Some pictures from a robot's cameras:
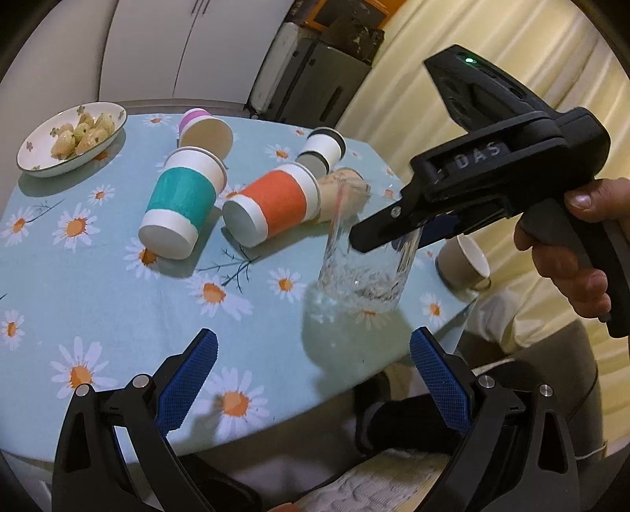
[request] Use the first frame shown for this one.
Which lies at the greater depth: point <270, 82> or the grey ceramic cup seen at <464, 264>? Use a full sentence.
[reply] Out of point <270, 82> and the grey ceramic cup seen at <464, 264>, the one further from the camera is point <270, 82>.
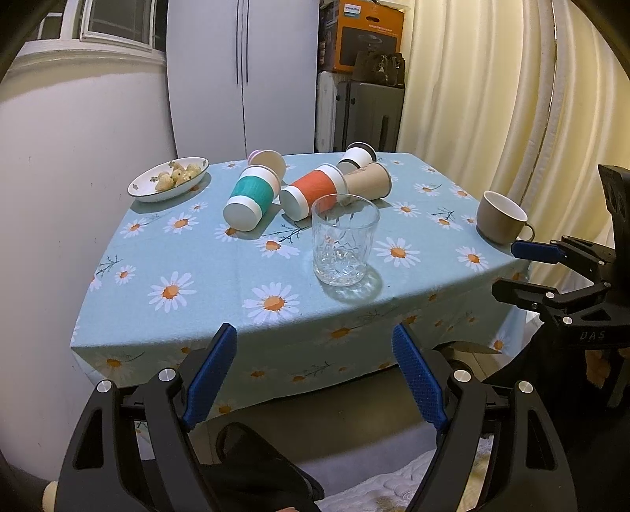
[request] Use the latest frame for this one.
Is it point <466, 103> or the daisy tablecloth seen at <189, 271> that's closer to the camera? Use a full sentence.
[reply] Between point <466, 103> and the daisy tablecloth seen at <189, 271>, the one more in the foreground is the daisy tablecloth seen at <189, 271>.
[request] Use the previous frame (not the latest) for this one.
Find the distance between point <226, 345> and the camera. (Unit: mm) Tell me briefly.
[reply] Looking through the camera, point <226, 345> is about 188 mm away.
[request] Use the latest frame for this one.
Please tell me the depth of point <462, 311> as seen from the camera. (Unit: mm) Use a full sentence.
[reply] Relative to the camera, point <462, 311> sits at a depth of 384 mm.
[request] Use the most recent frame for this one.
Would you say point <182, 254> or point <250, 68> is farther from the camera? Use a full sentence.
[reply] Of point <182, 254> and point <250, 68>, the one farther from the camera is point <250, 68>.
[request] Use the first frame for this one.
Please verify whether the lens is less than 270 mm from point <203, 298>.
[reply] Yes
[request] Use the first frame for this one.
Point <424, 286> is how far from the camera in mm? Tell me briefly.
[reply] The z-distance from the camera to point <424, 286> is 366 mm.
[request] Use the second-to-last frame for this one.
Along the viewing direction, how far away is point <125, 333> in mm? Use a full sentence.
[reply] The distance from the camera to point <125, 333> comes out to 148 mm.
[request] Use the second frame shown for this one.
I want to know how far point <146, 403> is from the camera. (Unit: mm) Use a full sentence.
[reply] The distance from the camera to point <146, 403> comes out to 55 mm.
